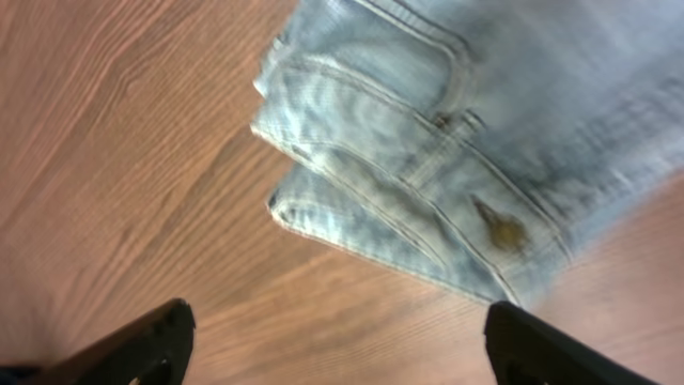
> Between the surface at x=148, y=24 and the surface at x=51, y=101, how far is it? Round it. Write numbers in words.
Thirteen centimetres
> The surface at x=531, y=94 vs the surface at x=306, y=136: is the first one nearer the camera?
Yep
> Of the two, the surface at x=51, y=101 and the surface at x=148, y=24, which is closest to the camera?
The surface at x=148, y=24
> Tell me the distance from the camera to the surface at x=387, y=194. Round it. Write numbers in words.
Twenty-five centimetres
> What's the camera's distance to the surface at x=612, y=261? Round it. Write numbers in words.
Twenty-three centimetres
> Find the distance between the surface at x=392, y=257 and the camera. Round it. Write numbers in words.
Twenty-seven centimetres
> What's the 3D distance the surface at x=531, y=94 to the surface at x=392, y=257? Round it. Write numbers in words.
Fifteen centimetres
